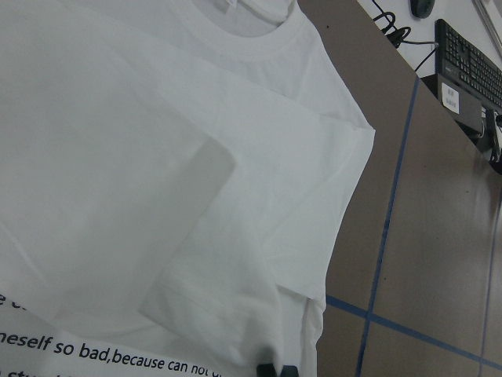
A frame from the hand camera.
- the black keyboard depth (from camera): 36.3 in
